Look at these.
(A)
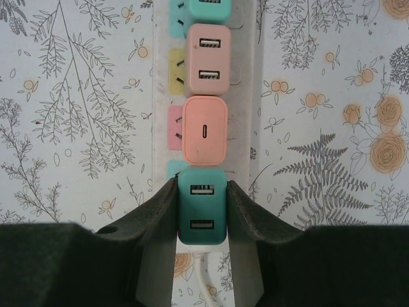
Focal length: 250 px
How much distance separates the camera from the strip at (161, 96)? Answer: 21 centimeters
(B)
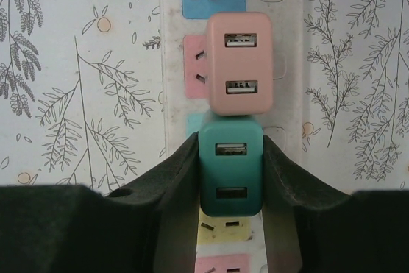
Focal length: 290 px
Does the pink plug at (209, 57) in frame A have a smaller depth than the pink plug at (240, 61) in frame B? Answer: no
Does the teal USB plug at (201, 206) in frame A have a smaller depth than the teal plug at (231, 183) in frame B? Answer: no
